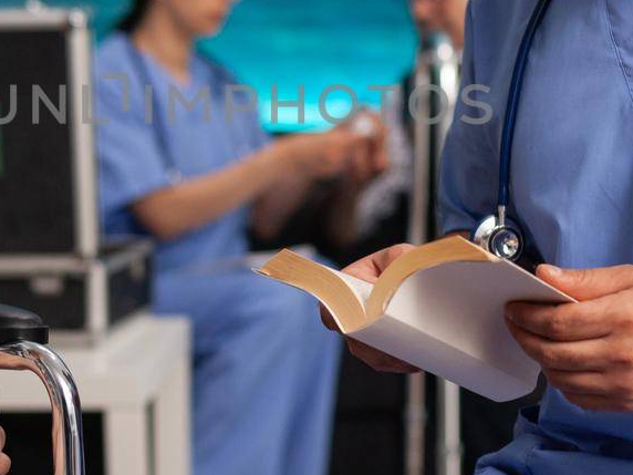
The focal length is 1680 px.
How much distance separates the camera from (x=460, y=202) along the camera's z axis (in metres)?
1.62

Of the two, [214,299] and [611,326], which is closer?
[611,326]

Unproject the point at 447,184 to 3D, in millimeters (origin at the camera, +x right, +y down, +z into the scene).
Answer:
(126, -51, 1626)

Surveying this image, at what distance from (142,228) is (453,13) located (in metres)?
0.78

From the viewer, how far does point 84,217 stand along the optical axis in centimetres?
244

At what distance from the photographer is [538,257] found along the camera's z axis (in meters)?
1.47

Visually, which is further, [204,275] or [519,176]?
[204,275]

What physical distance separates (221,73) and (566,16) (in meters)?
2.03

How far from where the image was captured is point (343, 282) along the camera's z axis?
129 cm

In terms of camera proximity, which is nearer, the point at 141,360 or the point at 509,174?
the point at 509,174

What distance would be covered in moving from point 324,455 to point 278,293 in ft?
1.17

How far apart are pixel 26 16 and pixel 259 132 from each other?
1142 millimetres

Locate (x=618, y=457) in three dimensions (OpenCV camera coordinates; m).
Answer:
(0.24, 0.18, 1.39)

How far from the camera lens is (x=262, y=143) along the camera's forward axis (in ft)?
11.5

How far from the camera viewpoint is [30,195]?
2435 mm

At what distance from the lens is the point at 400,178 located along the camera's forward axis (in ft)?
11.4

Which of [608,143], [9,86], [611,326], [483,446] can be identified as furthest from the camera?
[483,446]

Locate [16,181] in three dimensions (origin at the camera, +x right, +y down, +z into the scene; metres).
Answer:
(-0.44, -0.08, 2.43)

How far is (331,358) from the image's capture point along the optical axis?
3337 mm

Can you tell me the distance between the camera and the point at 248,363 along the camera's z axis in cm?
323

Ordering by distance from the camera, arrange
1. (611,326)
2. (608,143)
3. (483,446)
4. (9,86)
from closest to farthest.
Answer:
(611,326), (608,143), (9,86), (483,446)

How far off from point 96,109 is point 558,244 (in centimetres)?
182

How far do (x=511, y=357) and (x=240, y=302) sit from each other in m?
1.89
